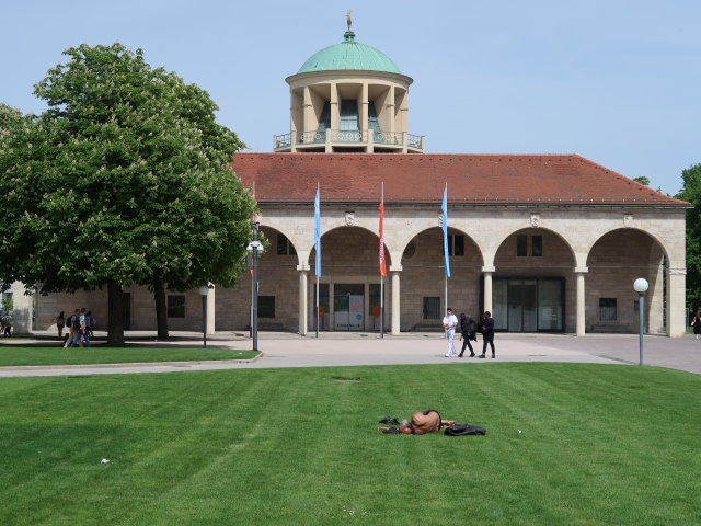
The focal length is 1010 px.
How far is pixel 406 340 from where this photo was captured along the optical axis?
158 ft

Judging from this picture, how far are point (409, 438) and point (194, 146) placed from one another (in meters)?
23.9

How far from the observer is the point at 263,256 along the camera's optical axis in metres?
56.8

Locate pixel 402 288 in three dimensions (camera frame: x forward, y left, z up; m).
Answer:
(57.28, -2.94, -1.46)

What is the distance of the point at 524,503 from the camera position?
11.2 metres

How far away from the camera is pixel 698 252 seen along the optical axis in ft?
232

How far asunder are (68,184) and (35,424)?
1989 cm

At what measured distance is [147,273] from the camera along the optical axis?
35781 mm

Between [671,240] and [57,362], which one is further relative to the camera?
[671,240]

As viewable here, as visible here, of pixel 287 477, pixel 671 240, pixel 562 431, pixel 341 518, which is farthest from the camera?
pixel 671 240

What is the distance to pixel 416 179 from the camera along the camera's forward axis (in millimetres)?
55844

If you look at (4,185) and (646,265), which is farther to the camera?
(646,265)

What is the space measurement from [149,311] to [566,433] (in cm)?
4414

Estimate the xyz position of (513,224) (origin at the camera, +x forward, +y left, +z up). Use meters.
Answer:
(53.09, -8.53, 2.04)

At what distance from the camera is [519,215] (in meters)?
53.1

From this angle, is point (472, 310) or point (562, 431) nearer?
point (562, 431)

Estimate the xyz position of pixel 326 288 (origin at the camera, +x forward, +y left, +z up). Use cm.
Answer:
(5766, 134, -147)

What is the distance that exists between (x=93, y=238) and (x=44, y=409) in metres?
17.1

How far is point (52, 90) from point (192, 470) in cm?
2740

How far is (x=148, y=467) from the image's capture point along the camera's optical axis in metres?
13.2

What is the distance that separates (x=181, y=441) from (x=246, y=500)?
4176 mm

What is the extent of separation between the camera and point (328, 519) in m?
10.4

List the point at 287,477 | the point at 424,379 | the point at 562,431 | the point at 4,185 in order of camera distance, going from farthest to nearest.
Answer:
the point at 4,185
the point at 424,379
the point at 562,431
the point at 287,477
